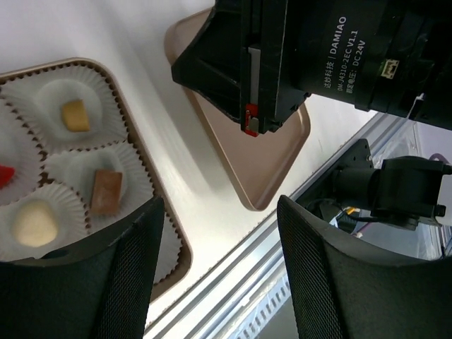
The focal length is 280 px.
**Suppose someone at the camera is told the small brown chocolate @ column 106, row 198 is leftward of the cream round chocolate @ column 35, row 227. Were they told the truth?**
No.

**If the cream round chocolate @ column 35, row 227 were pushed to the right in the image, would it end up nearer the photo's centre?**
Yes.

